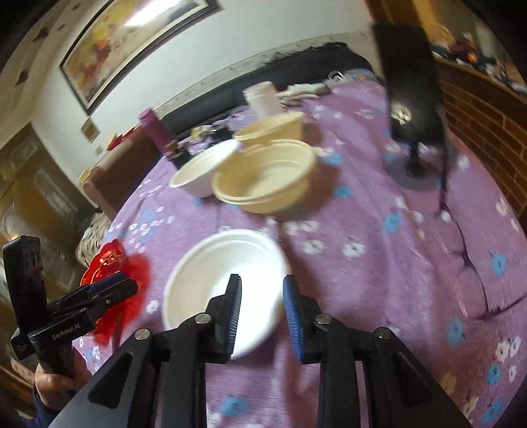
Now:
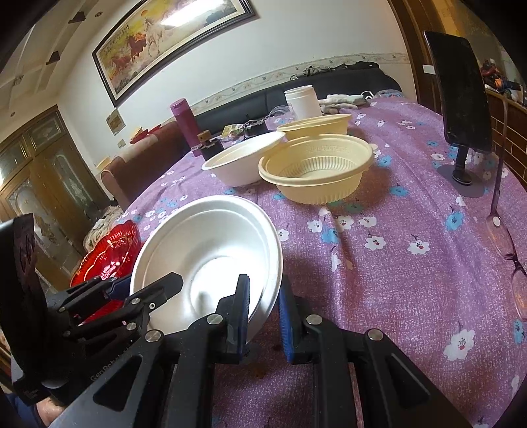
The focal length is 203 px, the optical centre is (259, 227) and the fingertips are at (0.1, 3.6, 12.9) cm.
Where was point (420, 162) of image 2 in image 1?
[368, 159]
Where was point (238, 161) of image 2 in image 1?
[197, 179]
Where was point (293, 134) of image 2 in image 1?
[247, 142]
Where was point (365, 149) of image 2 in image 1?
[310, 156]
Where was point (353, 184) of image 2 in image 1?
[296, 193]
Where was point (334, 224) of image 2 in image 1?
[278, 231]
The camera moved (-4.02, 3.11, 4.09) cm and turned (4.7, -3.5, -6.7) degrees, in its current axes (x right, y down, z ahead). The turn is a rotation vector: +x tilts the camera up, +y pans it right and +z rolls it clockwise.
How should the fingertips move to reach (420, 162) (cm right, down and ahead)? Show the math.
Match in image 1: (368, 159)
Lens distortion: too large to triangulate
Depth by eye ≈ 19.7 cm
Right of the camera ≈ 21.5 cm
Down from the camera ≈ -8.6 cm
From the fingertips = (right, down, depth) - fingertips = (21.5, -8.6, 19.7) - (0.1, 3.6, 12.9) = (21.4, -12.2, 6.8) cm
Would closing now pinch that exact spot? no
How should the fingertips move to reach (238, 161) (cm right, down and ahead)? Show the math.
Match in image 1: (197, 179)
Lens distortion: small
Corrected for the turn = (197, 179) rotated by (-4.7, 3.5, 6.7) degrees = (216, 191)
Shift in y = 191 - 161 = 30 px
Pixels from centre = 191 - 227 = -36 px
Depth = (focal length * move down - pixels from centre * move ahead) / shift = (203 * 3.11 - (-36) * 4.09) / 30 = (631.33 - (-147.24)) / 30 = 778.57 / 30 = 26.0 cm
Right of the camera ≈ -2.8 cm
Down from the camera ≈ -8.7 cm
From the fingertips = (right, down, depth) - fingertips = (-2.8, -8.7, 26.0) - (0.1, 3.6, 12.9) = (-2.9, -12.3, 13.1) cm
Would closing now pinch that exact spot? no
